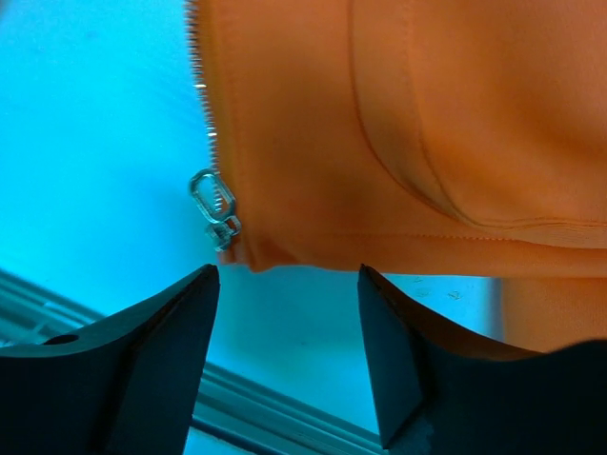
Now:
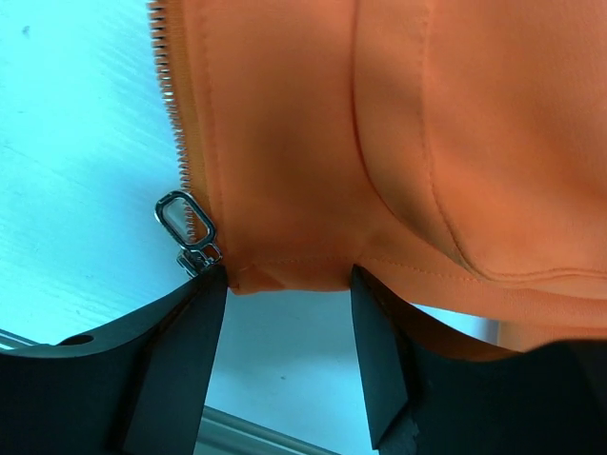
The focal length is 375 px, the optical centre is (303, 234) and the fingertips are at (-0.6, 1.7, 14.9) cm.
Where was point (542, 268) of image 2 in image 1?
[528, 217]
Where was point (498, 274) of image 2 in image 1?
[485, 219]
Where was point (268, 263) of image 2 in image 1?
[284, 234]
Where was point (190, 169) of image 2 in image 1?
[217, 152]
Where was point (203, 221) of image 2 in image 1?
[226, 197]
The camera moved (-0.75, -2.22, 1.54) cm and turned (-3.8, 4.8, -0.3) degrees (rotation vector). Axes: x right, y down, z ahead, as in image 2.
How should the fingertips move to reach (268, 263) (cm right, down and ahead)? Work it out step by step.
In image 1: (284, 234)
Lens distortion: small
With the camera's turn undone = (284, 234) rotated by (3.8, -4.8, 0.3) degrees = (252, 209)
Parallax in y = 209 − 263 = -54 px
Pixels from centre = 209 − 234 = -25 px
Depth = (focal length × move down − pixels from centre × move ahead) ÷ parallax = (375 × (-2.22) − (-25) × 1.54) ÷ (-54) = (-832.5 − (-38.5)) ÷ (-54) = -794 ÷ (-54) = 14.7 cm
Right of the camera = (x − centre x) × depth ÷ focal length = (268 − 303) × 14.7 ÷ 375 = -1.4 cm
Down from the camera = (y − centre y) × depth ÷ focal length = (263 − 234) × 14.7 ÷ 375 = 1.1 cm
Offset = (right, down, depth) − fingertips = (-1.4, 1.1, 14.7) − (-0.6, 1.7, 14.9) = (-0.8, -0.6, -0.2) cm
Would closing now pinch that exact spot? yes
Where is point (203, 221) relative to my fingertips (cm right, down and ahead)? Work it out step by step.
In image 1: (226, 197)
Lens distortion: small
With the camera's turn undone = (226, 197) rotated by (3.8, -4.8, 0.3) degrees = (192, 170)
Parallax in y = 170 − 221 = -51 px
Pixels from centre = 170 − 234 = -64 px
Depth = (focal length × move down − pixels from centre × move ahead) ÷ parallax = (375 × (-2.22) − (-64) × 1.54) ÷ (-51) = (-832.5 − (-98.56)) ÷ (-51) = -733.94 ÷ (-51) = 14.4 cm
Right of the camera = (x − centre x) × depth ÷ focal length = (203 − 303) × 14.4 ÷ 375 = -3.8 cm
Down from the camera = (y − centre y) × depth ÷ focal length = (221 − 234) × 14.4 ÷ 375 = -0.5 cm
Offset = (right, down, depth) − fingertips = (-3.8, -0.5, 14.4) − (-0.6, 1.7, 14.9) = (-3.2, -2.2, -0.5) cm
Would closing now pinch that exact spot? maybe
